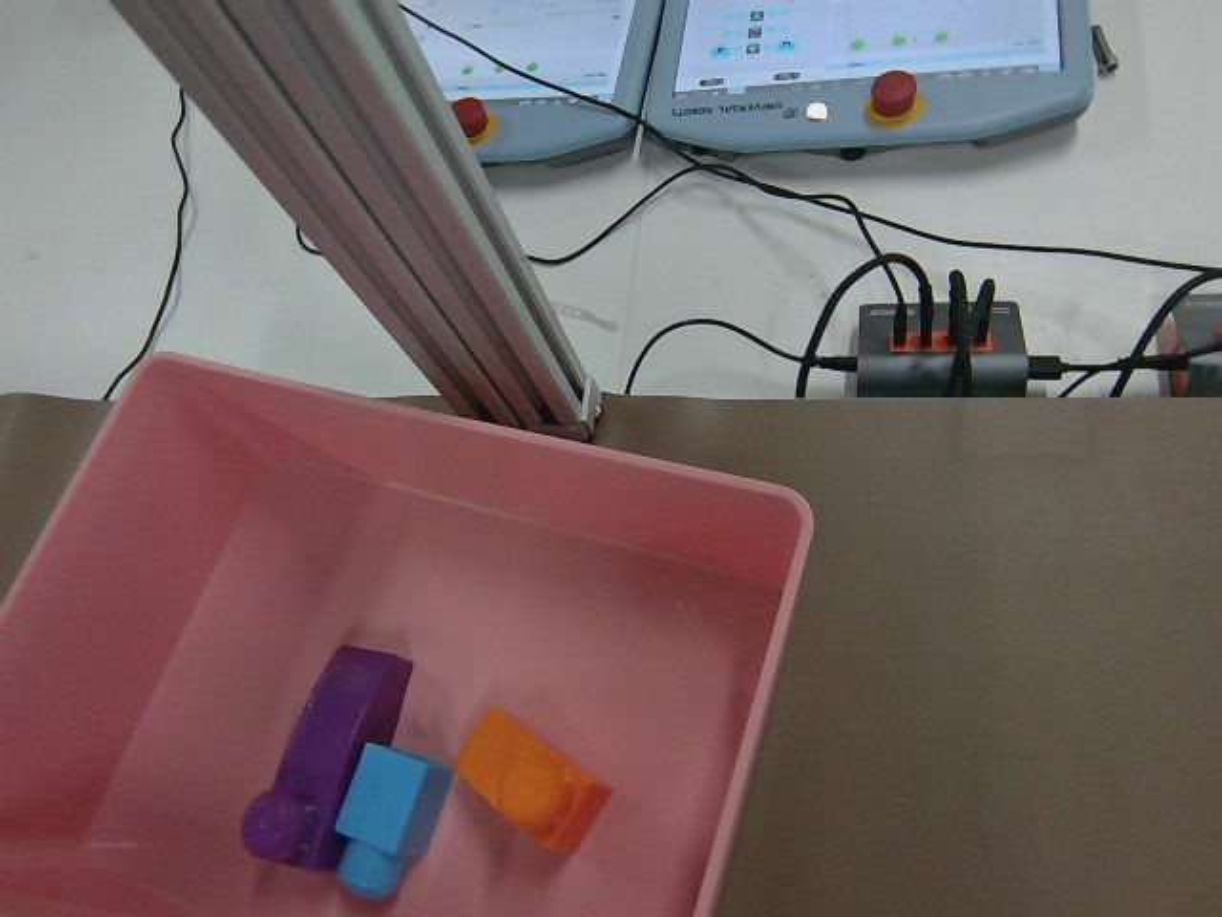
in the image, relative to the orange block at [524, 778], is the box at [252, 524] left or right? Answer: left
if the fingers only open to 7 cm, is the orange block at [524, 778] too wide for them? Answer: No
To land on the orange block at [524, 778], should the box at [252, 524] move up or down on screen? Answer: down
